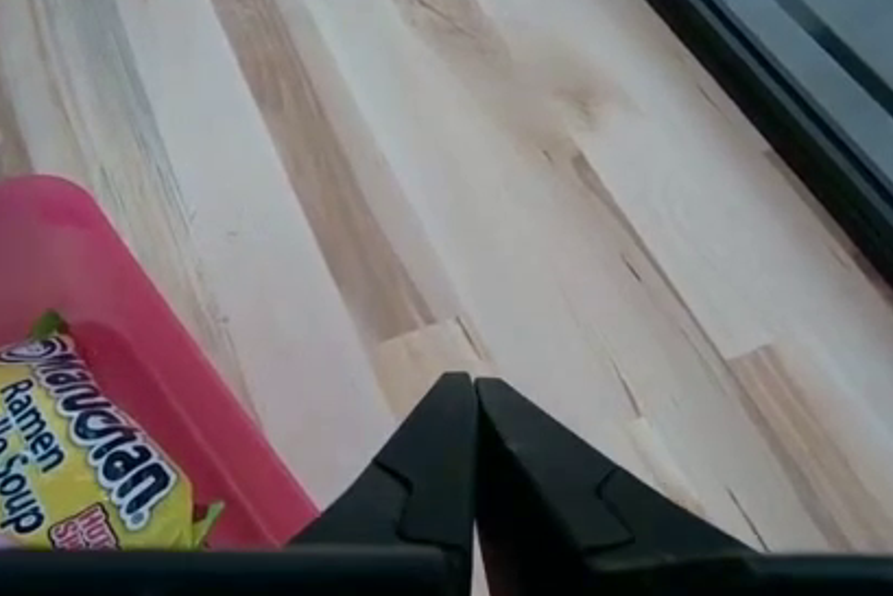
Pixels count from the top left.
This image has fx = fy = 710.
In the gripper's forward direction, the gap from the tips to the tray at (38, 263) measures 4.7 inches.
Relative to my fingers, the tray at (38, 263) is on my left.
